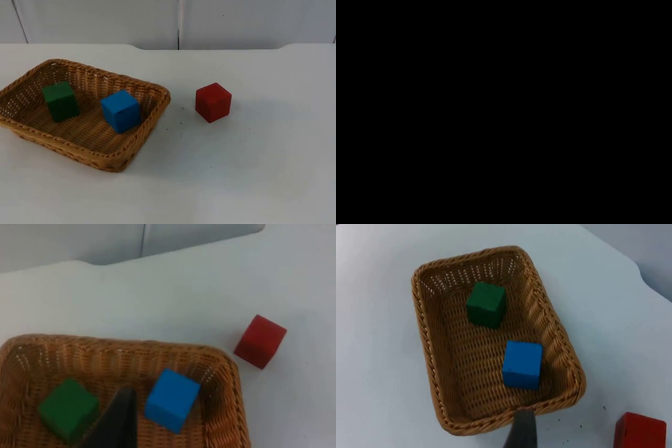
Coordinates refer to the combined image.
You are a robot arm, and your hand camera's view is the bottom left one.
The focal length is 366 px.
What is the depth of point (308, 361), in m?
0.561
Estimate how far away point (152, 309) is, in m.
0.591
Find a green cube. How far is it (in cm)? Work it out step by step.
Pixel: (67, 409)
Opposite edges: (51, 430), (87, 391)
Size in pixels = √((87 − 51)² + (430 − 391)²) = 53 px
True size ≈ 5.9 cm
Depth = focal length × true size ÷ size in pixels = 366 × 5.9 ÷ 53 = 40.7 cm
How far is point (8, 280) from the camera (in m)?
0.594
